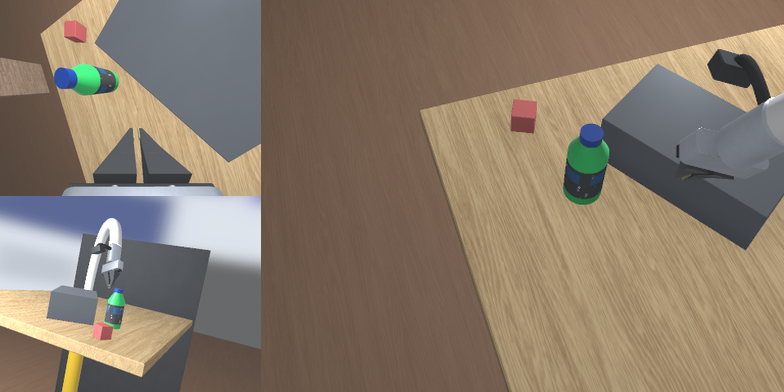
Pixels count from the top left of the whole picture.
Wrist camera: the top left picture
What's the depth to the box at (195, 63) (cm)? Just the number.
12
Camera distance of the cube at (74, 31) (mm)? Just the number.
236
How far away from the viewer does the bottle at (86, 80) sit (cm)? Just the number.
16
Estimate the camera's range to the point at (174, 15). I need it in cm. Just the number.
13
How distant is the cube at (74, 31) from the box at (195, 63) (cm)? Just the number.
26
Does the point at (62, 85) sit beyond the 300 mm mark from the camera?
no
